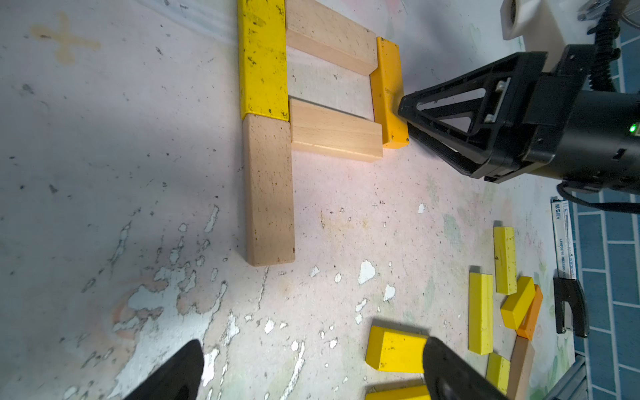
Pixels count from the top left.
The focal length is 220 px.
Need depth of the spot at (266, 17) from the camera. 5.8 inches
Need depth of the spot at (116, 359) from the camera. 4.4 inches
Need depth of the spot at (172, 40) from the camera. 5.1 inches
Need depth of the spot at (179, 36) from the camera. 5.2 inches
